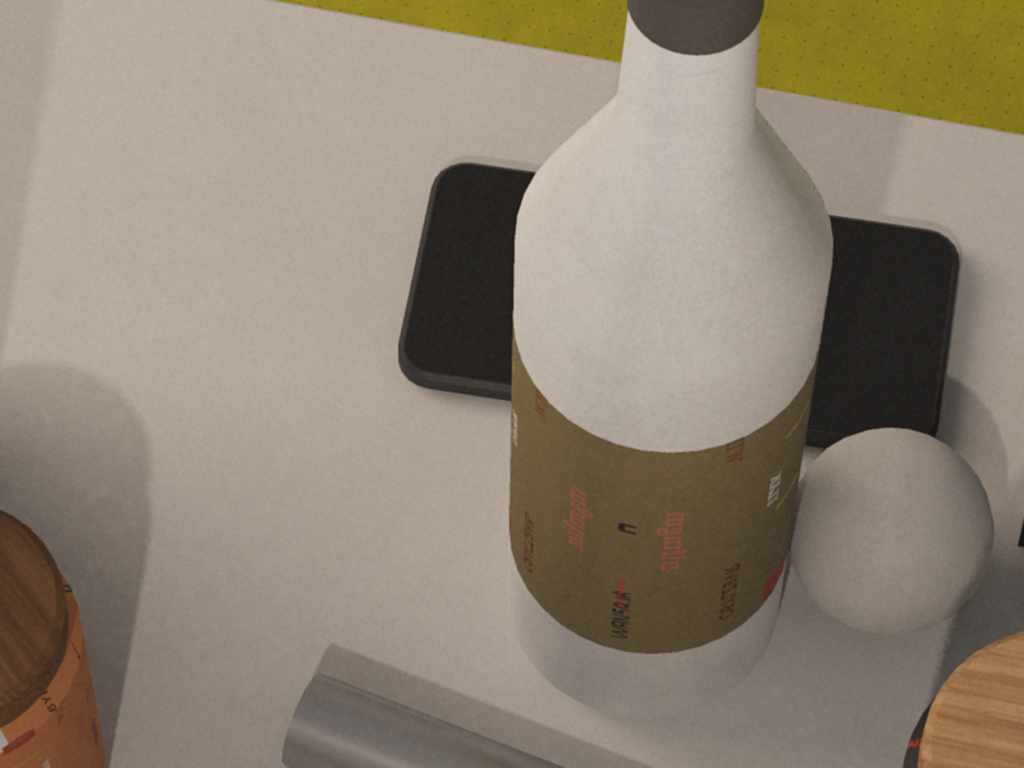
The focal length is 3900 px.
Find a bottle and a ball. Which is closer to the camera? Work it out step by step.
Bottle: pixel (662, 373), depth ≈ 91.3 cm
Ball: pixel (891, 531), depth ≈ 104.4 cm
Depths: 91.3 < 104.4
Closer to the camera: bottle
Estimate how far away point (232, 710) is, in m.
1.074
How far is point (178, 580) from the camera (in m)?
1.094
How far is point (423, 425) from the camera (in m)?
1.120
